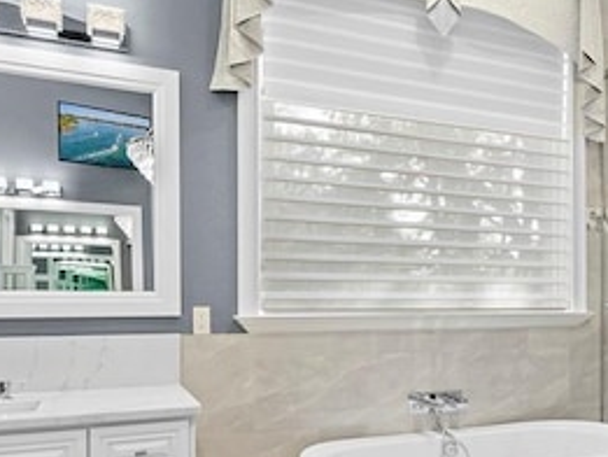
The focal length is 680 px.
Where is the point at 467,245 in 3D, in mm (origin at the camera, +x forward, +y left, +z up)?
(3078, -754, -81)

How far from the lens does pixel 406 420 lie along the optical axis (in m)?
2.88

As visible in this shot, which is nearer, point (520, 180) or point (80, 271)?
point (80, 271)

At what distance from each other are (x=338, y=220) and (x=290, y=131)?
407 mm

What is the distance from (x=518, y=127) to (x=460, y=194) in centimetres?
47

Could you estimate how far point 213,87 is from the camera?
2.78 meters

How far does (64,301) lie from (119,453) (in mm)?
693

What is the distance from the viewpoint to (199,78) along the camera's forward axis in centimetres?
281

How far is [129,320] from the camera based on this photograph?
2.64 m

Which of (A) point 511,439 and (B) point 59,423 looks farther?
(A) point 511,439

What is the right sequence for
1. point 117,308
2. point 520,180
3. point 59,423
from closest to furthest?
1. point 59,423
2. point 117,308
3. point 520,180

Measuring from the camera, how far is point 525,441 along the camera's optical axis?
2869 mm

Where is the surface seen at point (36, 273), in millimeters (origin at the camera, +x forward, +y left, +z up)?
(2579, 919, -174)

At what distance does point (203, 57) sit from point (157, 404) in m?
1.36

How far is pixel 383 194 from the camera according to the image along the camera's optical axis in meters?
2.98

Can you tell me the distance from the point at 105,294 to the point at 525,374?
6.17ft

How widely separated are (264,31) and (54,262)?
1.20 meters

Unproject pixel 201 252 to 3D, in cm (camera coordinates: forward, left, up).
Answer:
(274, 38, -10)

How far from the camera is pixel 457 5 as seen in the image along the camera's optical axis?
3028mm

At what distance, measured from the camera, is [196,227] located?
275cm

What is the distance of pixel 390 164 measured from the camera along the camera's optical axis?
9.88 ft

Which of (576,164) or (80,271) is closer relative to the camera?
(80,271)

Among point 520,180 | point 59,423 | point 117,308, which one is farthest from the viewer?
point 520,180
